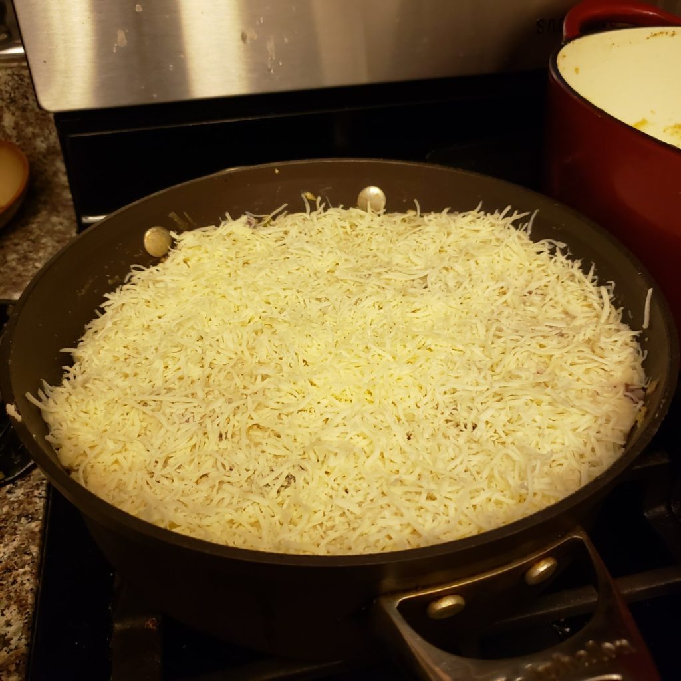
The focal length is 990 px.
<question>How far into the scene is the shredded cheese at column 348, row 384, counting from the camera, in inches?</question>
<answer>around 16.9 inches</answer>
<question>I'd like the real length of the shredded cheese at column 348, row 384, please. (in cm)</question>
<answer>around 26.4 centimeters</answer>
